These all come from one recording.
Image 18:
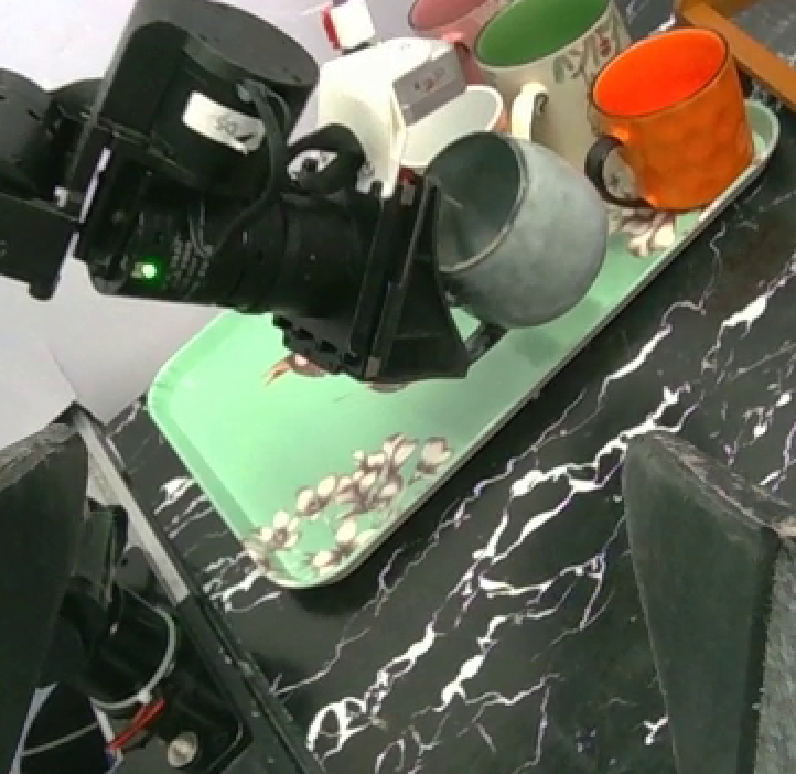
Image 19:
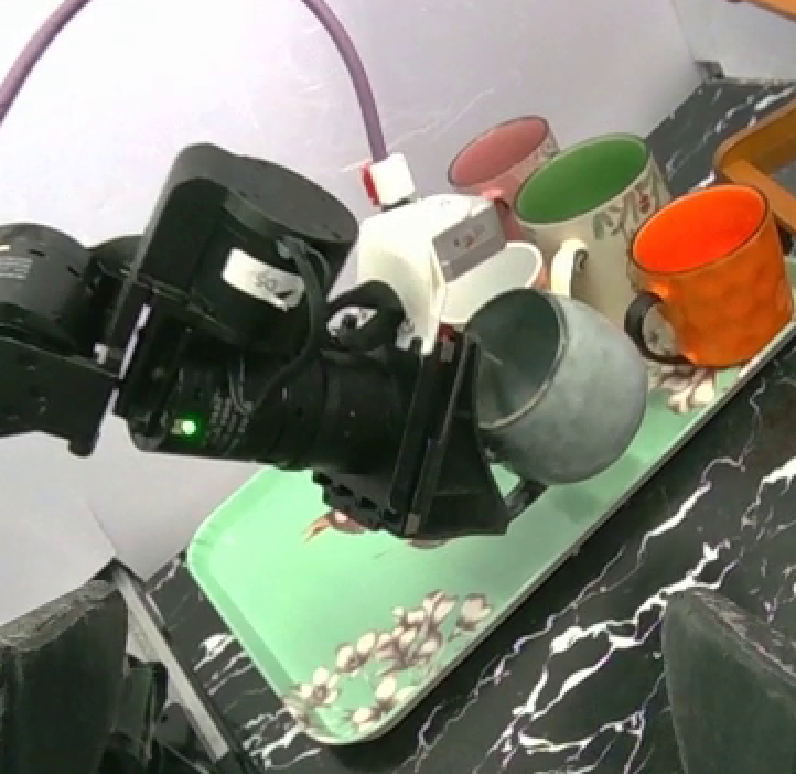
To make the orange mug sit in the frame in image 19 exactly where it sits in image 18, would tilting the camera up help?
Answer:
No.
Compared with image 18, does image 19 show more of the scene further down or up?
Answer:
Up.
